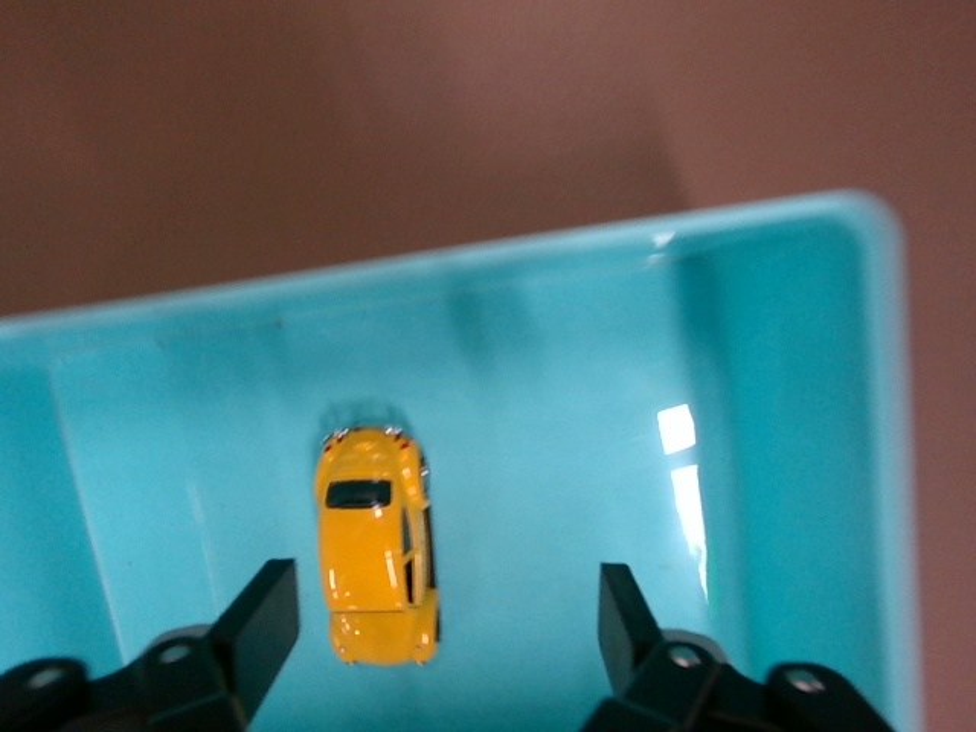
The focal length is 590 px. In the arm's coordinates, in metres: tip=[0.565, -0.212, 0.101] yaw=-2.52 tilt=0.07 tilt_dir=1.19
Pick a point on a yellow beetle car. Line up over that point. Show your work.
Yellow beetle car: at (377, 546)
Going straight down, the gripper lands at: (478, 469)
Error right in the picture ~ -0.038 m
Error up in the picture ~ -0.020 m
Picture right, in the arm's axes = (cos(yaw), sin(yaw)) = (cos(-2.52), sin(-2.52)) = (-0.813, -0.582)
Picture up, in the arm's axes = (-sin(yaw), cos(yaw)) = (0.582, -0.813)
Move = error right * picture right + error up * picture up = -0.038 * (-0.813, -0.582) + (-0.020) * (0.582, -0.813) = (0.019, 0.038) m
Target = tip + move = (0.565, -0.212) + (0.019, 0.038) = (0.584, -0.174) m
Length of the move = sqrt(0.019**2 + 0.038**2) = 0.042 m
Lined up before moving (within 0.02 m)? 0.042 >= 0.02, so no
